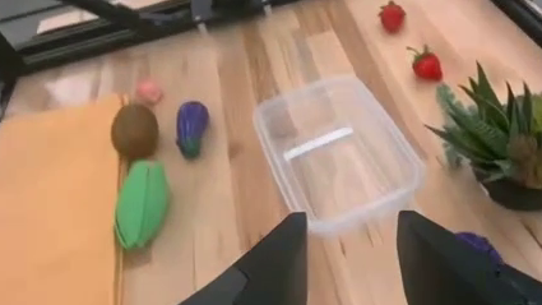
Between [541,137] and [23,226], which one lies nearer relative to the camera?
[541,137]

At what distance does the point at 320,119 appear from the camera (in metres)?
0.485

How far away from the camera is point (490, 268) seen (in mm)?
68

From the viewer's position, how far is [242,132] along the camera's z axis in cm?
50.1

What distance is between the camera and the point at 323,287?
353mm

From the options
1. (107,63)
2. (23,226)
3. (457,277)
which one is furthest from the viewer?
(107,63)

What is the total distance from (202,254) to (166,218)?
0.065 metres

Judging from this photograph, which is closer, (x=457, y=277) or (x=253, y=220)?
(x=457, y=277)

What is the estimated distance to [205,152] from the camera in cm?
49.4

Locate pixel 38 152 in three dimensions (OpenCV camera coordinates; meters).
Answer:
(-0.281, 0.000, 0.535)

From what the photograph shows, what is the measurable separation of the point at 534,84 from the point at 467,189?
0.170 metres

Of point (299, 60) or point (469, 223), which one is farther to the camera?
point (299, 60)

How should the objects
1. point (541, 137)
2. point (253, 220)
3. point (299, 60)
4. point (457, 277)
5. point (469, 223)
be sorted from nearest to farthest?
point (457, 277), point (541, 137), point (469, 223), point (253, 220), point (299, 60)

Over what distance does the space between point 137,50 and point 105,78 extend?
70 mm

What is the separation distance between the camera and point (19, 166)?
52.6 cm

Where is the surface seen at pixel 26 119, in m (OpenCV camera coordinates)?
(-0.317, -0.043, 0.574)

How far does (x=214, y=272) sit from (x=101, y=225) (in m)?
0.136

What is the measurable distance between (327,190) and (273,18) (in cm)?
34.6

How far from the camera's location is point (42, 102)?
641 mm

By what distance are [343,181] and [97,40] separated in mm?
491

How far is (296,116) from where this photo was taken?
498mm

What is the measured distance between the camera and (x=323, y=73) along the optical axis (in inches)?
21.23

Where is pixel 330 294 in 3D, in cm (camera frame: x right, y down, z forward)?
(5.1, 12.0, 34.8)
